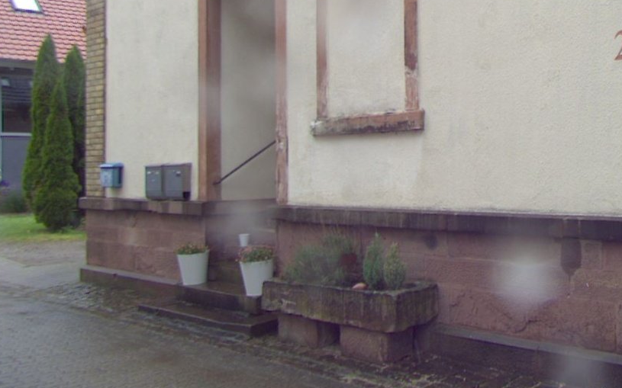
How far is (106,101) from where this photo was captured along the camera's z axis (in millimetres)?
10926

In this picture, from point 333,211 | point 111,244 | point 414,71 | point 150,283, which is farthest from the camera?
point 111,244

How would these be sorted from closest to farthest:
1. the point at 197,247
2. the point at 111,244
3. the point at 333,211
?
the point at 333,211 → the point at 197,247 → the point at 111,244

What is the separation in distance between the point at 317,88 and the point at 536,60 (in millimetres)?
2568

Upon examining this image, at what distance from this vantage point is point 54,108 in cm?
1831

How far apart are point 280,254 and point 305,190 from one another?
0.67 m

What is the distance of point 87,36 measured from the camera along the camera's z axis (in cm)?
1124

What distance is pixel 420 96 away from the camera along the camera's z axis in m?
6.45

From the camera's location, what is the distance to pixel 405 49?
6.61m

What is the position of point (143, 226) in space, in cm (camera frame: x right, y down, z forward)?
(-208, 38, 1015)

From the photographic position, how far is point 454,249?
6161mm

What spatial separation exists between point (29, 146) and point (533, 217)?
15.4m

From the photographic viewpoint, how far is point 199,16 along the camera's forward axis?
9085 mm

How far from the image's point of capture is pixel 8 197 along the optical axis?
921 inches

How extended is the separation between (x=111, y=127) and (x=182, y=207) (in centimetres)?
220

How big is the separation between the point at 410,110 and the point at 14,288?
7.02 m

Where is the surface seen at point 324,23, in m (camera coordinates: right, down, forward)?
(0.14, -1.59, 7.35)

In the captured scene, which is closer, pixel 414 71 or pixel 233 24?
pixel 414 71

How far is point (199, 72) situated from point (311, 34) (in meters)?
1.99

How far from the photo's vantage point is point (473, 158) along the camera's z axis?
6.07 metres

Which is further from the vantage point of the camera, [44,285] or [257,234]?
[44,285]

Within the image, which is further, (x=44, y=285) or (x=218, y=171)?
(x=44, y=285)

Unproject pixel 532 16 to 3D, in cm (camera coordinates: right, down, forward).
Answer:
(170, -131, 558)
